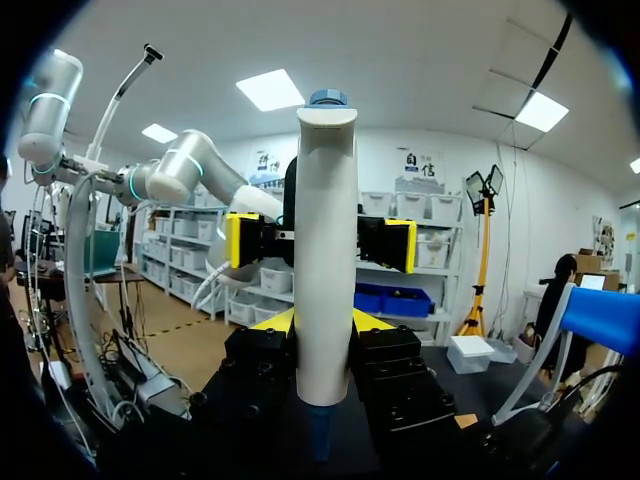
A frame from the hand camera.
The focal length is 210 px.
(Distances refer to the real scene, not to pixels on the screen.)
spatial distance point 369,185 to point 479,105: 5.4 ft
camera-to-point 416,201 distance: 5.7 ft
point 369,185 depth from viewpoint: 7.8 ft
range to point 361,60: 4.4 ft
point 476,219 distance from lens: 6.3 ft
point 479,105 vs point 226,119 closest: point 479,105
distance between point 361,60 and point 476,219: 6.6 ft
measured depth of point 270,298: 7.9 ft
